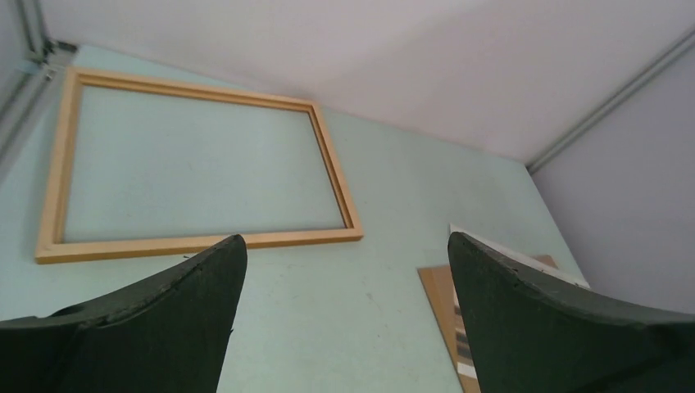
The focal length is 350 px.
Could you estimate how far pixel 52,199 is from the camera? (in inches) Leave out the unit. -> 17.0
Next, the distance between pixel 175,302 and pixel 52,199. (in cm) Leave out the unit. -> 47.2
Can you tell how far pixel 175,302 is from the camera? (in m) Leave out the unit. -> 0.090
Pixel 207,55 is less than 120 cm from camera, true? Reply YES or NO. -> YES.
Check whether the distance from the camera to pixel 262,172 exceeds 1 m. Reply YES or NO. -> NO.
